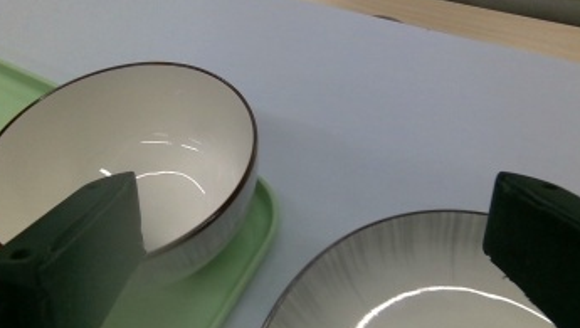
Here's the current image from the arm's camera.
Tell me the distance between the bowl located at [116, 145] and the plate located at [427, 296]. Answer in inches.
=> around 7 in
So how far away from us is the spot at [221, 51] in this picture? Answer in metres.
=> around 0.30 m
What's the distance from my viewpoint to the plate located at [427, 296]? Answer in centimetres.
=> around 17 cm
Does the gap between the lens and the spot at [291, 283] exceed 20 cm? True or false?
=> false
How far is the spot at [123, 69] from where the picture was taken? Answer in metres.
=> around 0.18 m
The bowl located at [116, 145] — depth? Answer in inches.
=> around 8 in
